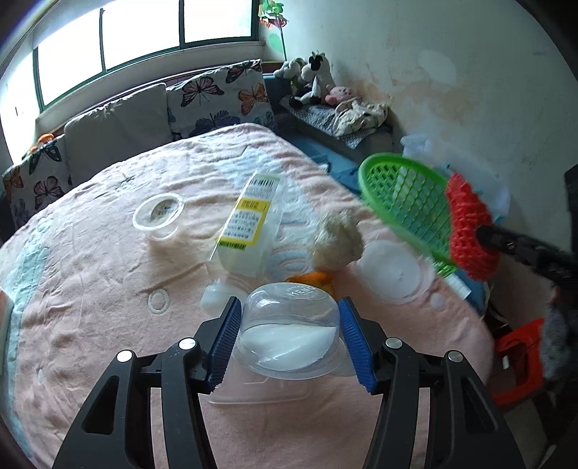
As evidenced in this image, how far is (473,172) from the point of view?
65.4 cm

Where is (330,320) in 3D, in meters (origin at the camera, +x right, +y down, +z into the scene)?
(0.023, 0.042, 0.117)

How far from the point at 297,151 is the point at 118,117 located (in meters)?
0.945

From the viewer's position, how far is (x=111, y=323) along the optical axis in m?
0.166

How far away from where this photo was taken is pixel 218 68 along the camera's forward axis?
113.5 centimetres

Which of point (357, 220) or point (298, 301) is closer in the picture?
point (298, 301)

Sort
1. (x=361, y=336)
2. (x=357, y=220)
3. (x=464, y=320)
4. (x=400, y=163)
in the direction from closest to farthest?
(x=361, y=336)
(x=464, y=320)
(x=357, y=220)
(x=400, y=163)

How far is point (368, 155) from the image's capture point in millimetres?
937

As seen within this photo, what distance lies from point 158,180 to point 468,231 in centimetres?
44.0

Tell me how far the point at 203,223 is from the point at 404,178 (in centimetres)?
40.6

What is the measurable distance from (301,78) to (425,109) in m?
0.744

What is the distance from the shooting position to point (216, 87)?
0.859 m

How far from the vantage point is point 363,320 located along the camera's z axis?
0.320 ft

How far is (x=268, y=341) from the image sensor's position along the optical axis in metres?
0.111

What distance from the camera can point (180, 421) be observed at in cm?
3.9

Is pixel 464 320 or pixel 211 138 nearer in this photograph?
pixel 464 320

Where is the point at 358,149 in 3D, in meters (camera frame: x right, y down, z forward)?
(0.323, -0.441, 0.917)
